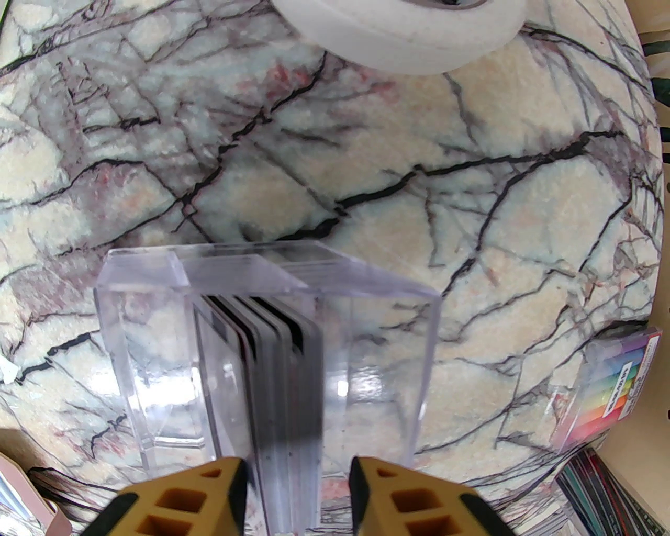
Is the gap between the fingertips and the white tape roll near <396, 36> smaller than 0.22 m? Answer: Yep.
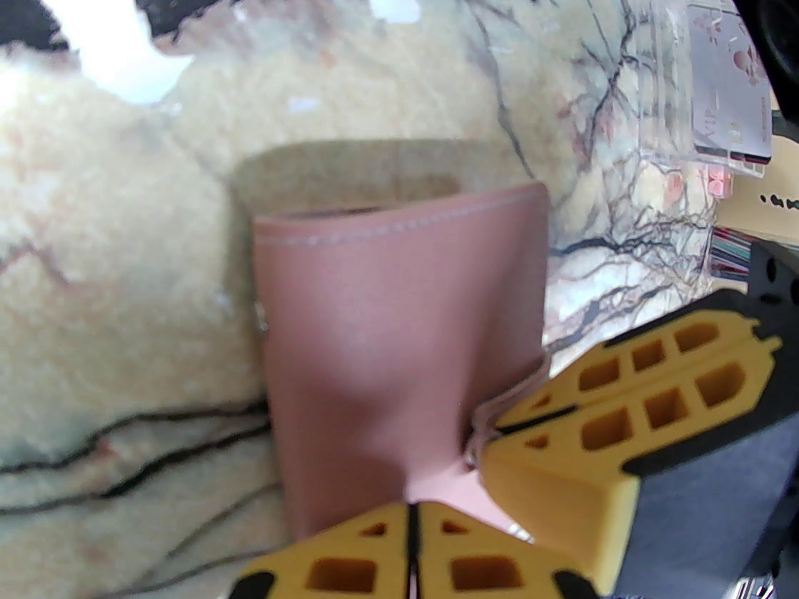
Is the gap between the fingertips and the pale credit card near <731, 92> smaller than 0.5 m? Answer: Yep.
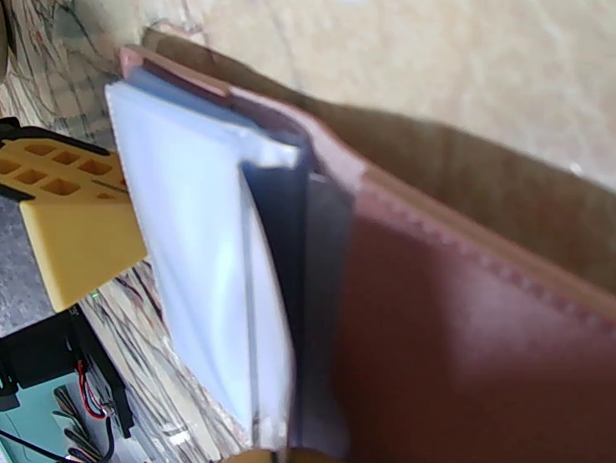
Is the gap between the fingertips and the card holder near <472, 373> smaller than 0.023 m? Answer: Nope.
